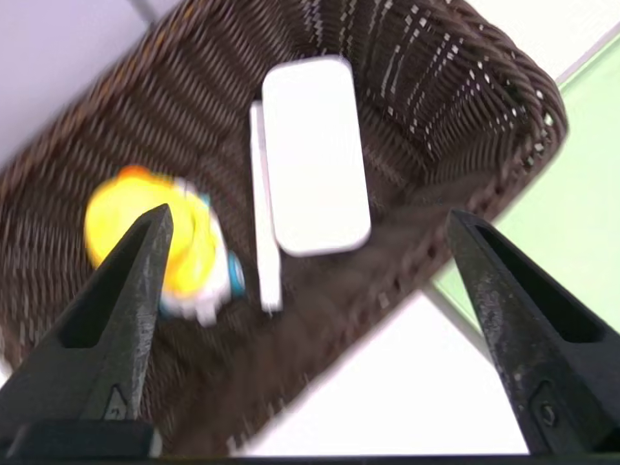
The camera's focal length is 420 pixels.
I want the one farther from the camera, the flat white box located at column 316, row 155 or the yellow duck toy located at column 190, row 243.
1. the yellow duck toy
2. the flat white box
2.
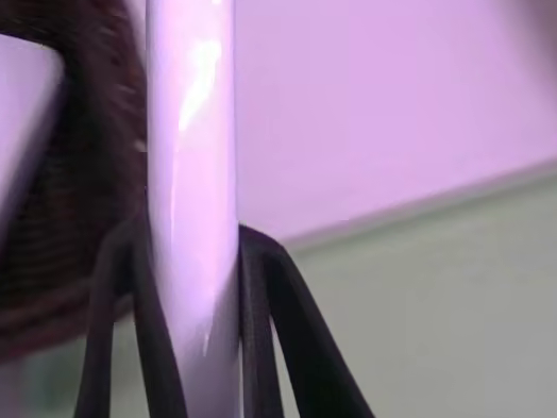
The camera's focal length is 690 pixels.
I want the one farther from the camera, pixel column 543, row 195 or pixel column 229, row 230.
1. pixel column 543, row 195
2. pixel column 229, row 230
1.
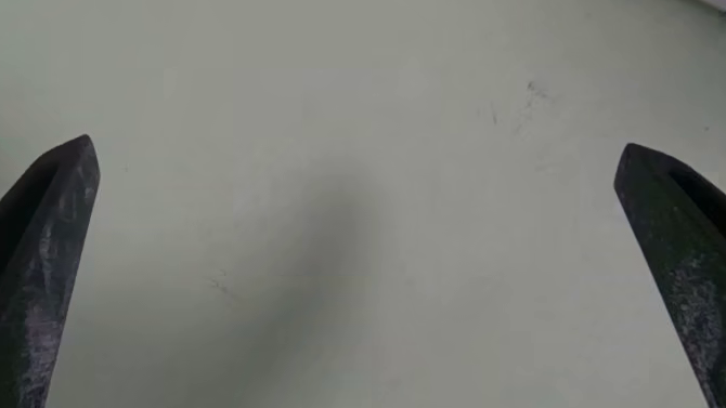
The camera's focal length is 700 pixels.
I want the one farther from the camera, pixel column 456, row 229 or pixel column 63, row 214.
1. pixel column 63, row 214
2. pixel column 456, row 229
2.
